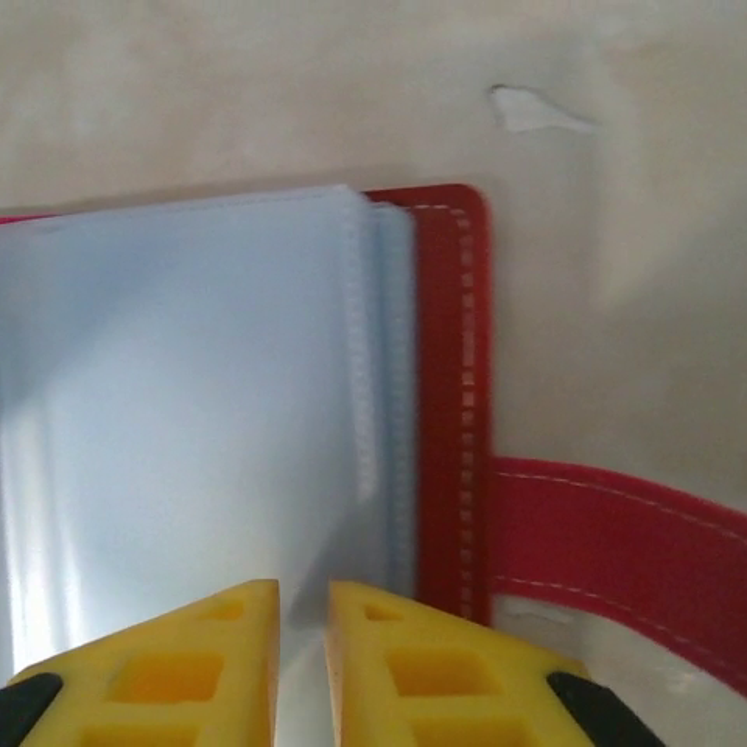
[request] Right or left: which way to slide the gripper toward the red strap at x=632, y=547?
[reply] Right.
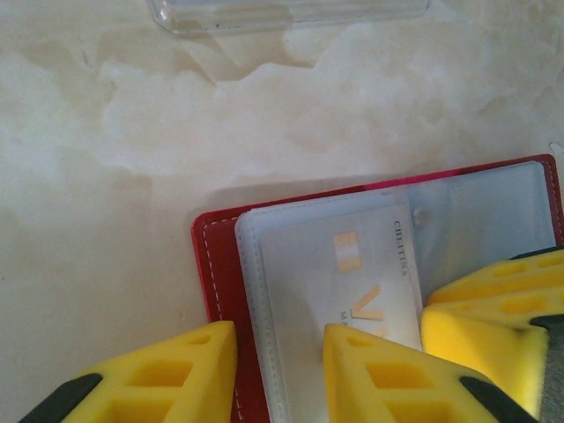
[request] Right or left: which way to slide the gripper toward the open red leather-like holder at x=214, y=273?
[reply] Left.
